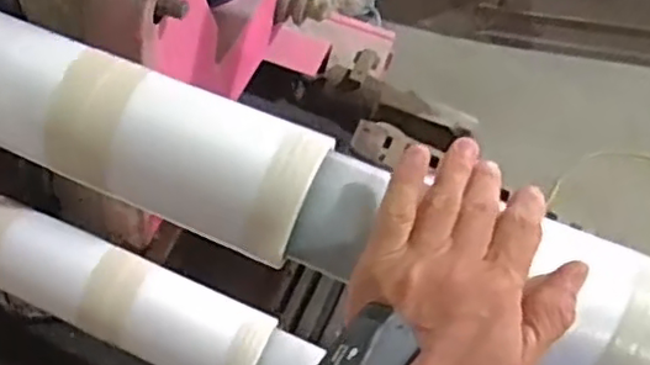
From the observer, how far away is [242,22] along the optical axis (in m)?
0.807

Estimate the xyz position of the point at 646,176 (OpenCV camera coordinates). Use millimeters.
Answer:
(710, -4, 1914)

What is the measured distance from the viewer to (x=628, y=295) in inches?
17.23

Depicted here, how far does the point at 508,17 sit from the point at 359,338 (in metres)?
1.800

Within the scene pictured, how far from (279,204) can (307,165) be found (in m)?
0.029

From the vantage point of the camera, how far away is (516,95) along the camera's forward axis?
1.951m

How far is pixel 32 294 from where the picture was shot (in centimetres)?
66.6

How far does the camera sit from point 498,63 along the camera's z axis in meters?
1.936

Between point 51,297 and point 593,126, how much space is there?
1.549 m

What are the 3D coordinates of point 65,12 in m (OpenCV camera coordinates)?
(-0.200, -0.132, 0.542)

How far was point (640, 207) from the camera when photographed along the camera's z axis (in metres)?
1.935

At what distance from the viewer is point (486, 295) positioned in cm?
40.5

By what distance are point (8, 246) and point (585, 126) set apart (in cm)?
156.3

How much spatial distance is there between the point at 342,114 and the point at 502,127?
99.8cm

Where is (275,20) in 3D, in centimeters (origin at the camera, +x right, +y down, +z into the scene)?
(-6.7, -19.8, 92.3)

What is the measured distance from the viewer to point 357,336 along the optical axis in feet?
1.209

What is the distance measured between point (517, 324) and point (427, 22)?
5.690 ft

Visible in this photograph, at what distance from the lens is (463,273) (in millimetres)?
407
